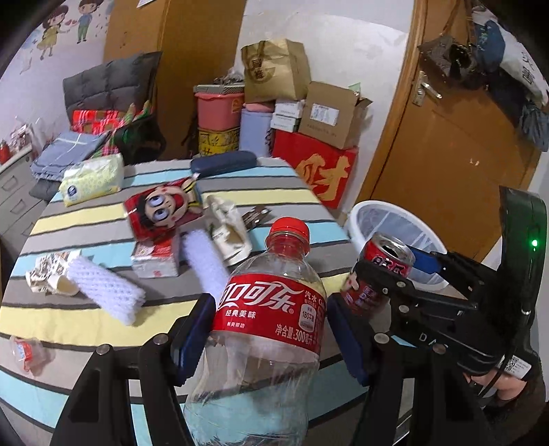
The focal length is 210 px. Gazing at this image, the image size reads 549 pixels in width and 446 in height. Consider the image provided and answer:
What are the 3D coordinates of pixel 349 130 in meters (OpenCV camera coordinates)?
(0.310, -0.391, 0.791)

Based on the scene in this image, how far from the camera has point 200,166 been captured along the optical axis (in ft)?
1.272

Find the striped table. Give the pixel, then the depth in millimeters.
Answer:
(102,223), 254 millimeters

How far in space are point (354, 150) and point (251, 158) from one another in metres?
0.650

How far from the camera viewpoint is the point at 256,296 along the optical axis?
0.090 meters

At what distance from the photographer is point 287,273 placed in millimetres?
101

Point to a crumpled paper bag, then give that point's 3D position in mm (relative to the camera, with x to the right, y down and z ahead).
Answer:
(230, 230), at (-50, 8, 238)

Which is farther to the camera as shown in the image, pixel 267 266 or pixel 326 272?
pixel 326 272

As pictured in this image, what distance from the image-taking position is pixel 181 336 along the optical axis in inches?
2.80

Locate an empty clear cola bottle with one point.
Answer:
(268, 330)

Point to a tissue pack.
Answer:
[92,178]

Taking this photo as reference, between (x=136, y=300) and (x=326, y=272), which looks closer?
(x=136, y=300)

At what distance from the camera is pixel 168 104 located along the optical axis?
2.681ft

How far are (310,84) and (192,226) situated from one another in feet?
2.843

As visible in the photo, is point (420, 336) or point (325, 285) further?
point (325, 285)

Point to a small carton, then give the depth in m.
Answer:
(155, 261), 0.194 m

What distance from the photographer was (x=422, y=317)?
0.090 m

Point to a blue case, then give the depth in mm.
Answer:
(223,163), 413 mm

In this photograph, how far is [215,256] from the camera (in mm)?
218

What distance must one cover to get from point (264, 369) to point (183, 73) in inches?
45.65

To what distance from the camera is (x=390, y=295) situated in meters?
0.124

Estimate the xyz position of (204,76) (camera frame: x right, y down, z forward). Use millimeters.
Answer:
(-371, -801, 903)

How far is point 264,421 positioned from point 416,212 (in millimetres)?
1172
